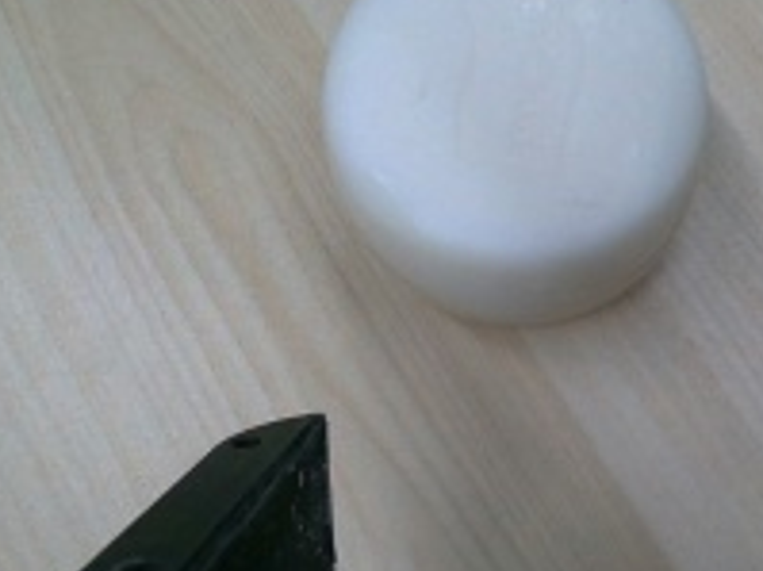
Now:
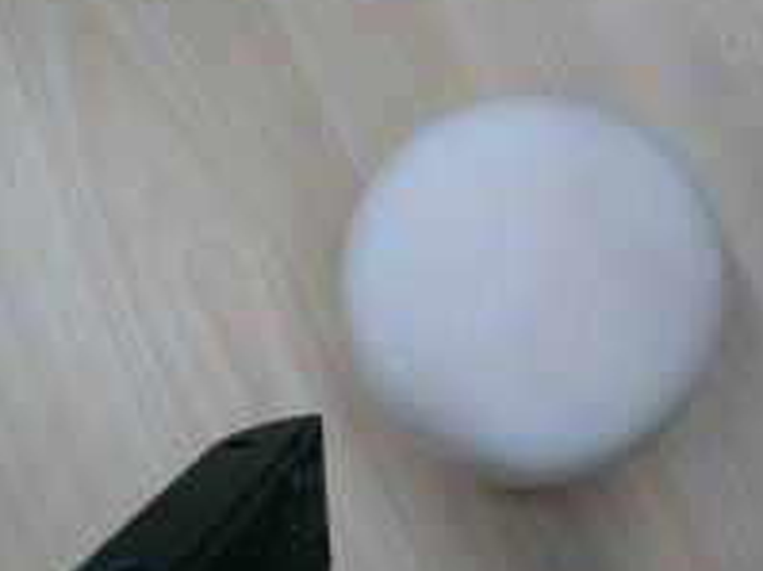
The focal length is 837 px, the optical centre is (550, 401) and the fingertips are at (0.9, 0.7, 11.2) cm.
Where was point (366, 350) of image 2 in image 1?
[353, 174]
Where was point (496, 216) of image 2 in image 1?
[470, 28]
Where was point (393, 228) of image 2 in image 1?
[368, 51]
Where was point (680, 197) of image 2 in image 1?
out of view
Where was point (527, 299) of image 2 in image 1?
[508, 102]
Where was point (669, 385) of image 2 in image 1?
[657, 174]
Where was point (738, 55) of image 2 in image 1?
out of view
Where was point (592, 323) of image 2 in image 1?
[574, 120]
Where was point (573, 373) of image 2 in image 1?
[559, 167]
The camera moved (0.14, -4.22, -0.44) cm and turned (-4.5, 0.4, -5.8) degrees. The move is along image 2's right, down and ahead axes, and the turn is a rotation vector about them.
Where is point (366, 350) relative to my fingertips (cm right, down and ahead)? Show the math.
In image 1: (353, 174)
Lens distortion: small
Without the rotation = (353, 174) rotated by (4.5, -0.4, 5.8) degrees = (370, 82)
Shift in y = 82 - 350 = -268 px
Pixels from centre = 82 - 401 = -319 px
Depth = (focal length * move down - pixels from centre * move ahead) / shift = (837 * (-4.22) - (-319) * (-0.44)) / (-268) = (-3532.14 - 140.36) / (-268) = -3672.5 / (-268) = 13.7 cm
Right of the camera = (x - centre x) * depth / focal length = (366 - 550) * 13.7 / 837 = -3.0 cm
Down from the camera = (y - centre y) * depth / focal length = (350 - 401) * 13.7 / 837 = -0.8 cm
Offset = (right, down, depth) - fingertips = (-3.0, -0.8, 13.7) - (0.9, 0.7, 11.2) = (-3.9, -1.5, 2.5) cm
Is that point where the fingertips would close? no
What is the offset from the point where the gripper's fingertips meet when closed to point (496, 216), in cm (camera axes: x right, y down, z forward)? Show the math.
In image 1: (470, 28)
Lens distortion: small
Without the rotation = (470, 28) rotated by (4.5, -0.4, 5.8) degrees = (504, -61)
Shift in y = -61 - 216 = -277 px
Pixels from centre = -61 - 401 = -462 px
Depth = (focal length * move down - pixels from centre * move ahead) / shift = (837 * (-4.22) - (-462) * (-0.44)) / (-277) = (-3532.14 - 203.28) / (-277) = -3735.42 / (-277) = 13.5 cm
Right of the camera = (x - centre x) * depth / focal length = (496 - 550) * 13.5 / 837 = -0.9 cm
Down from the camera = (y - centre y) * depth / focal length = (216 - 401) * 13.5 / 837 = -3.0 cm
Offset = (right, down, depth) - fingertips = (-0.9, -3.0, 13.5) - (0.9, 0.7, 11.2) = (-1.8, -3.7, 2.3) cm
Is that point where the fingertips would close? no
